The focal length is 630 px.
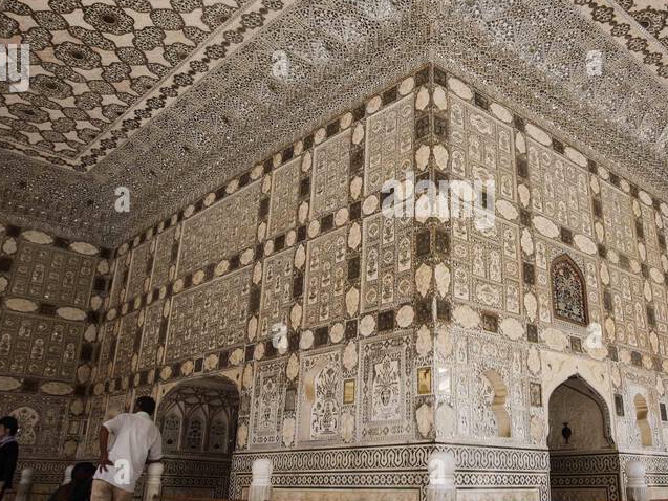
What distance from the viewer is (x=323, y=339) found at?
6.05m

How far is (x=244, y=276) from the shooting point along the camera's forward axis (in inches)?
298

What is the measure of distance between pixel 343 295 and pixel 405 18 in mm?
2763

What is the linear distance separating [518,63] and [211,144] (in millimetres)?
4096

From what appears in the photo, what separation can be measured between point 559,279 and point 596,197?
5.06 feet

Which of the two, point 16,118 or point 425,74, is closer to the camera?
point 425,74

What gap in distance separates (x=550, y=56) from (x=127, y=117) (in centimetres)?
519

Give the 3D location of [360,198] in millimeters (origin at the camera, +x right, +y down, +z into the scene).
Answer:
(288, -510, 6220)

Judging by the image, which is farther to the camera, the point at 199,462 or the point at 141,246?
the point at 141,246

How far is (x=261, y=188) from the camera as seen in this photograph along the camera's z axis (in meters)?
7.92

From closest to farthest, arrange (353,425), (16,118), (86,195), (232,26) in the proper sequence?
(353,425), (232,26), (16,118), (86,195)

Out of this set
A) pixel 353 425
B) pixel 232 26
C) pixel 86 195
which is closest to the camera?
pixel 353 425

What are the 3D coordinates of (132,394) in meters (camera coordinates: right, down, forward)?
(-2.58, 1.91, 8.88)

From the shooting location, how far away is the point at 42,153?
9.27 metres

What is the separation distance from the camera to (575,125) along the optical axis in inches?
280

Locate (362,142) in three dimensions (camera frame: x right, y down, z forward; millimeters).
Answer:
(322, -1116, 6502)

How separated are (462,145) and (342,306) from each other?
1.90m

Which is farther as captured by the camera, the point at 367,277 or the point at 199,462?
the point at 199,462

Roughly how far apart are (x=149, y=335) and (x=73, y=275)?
2.27 meters

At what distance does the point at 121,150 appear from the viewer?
9.03 metres

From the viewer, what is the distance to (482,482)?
15.9ft

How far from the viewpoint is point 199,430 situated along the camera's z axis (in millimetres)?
8763

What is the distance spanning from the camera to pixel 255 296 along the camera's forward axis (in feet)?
23.8
